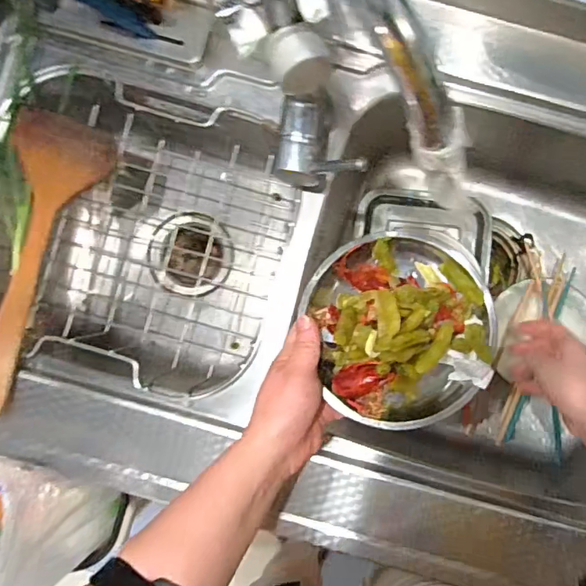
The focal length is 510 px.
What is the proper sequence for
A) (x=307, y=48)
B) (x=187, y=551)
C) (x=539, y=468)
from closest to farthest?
(x=187, y=551), (x=307, y=48), (x=539, y=468)

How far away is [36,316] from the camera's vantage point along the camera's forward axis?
67.7 centimetres

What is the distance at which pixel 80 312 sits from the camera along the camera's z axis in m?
0.77

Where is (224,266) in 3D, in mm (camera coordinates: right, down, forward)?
(-82, -31, 748)

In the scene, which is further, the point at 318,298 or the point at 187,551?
the point at 318,298

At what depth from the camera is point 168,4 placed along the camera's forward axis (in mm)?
599

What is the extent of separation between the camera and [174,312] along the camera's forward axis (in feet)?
2.49

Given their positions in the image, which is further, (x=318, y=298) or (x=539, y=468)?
(x=539, y=468)

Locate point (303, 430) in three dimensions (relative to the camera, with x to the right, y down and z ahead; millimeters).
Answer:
(13, 107, 386)

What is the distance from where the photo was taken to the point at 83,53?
64.2 centimetres

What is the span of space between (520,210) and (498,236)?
48 millimetres

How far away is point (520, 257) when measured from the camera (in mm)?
684

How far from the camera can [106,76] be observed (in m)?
0.63

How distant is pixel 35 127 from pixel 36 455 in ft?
1.14

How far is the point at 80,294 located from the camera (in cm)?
77.4

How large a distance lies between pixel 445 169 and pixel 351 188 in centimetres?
41.3

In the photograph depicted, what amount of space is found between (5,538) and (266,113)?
0.47m

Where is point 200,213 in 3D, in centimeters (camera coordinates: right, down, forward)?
(-11.3, -10.4, 75.4)

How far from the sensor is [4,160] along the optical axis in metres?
0.64

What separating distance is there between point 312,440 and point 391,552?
0.635 feet

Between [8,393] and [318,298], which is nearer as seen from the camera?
[318,298]

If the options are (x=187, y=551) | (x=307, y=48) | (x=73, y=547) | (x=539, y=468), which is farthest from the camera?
(x=539, y=468)

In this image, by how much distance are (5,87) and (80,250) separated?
211mm
